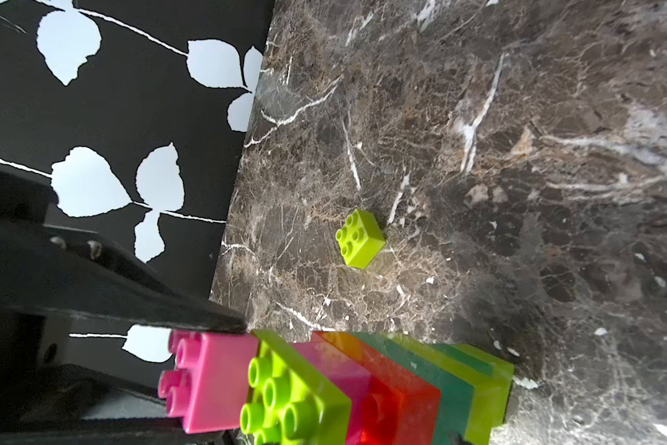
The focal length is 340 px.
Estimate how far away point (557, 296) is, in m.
0.168
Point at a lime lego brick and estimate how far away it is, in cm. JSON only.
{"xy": [358, 237], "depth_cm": 26.2}
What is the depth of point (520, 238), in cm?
18.7
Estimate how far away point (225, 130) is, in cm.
61.3
